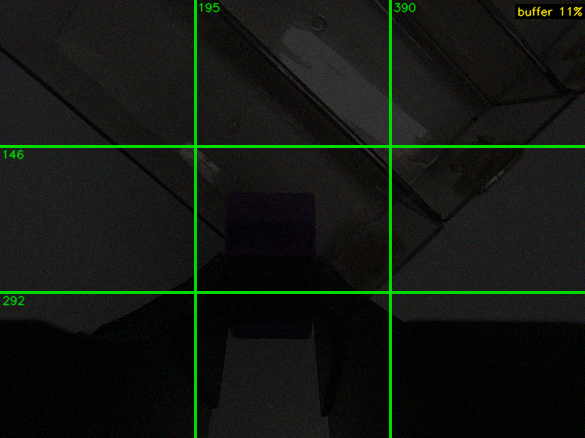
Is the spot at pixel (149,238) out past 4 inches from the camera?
Yes.

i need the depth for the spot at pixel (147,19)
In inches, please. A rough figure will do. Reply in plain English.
The spot at pixel (147,19) sits about 8 inches away.

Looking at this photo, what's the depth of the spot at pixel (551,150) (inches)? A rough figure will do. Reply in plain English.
The depth is 9 inches.

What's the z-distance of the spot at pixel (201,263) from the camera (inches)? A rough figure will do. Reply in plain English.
Close to 10 inches.

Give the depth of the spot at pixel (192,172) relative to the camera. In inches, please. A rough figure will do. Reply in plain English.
That's 9 inches.

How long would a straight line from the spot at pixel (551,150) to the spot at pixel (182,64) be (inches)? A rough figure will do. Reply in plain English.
It's about 9 inches.

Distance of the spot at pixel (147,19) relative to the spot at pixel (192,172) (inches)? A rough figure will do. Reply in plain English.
That's roughly 4 inches.

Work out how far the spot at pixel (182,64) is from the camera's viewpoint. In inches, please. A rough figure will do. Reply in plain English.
8 inches, roughly.

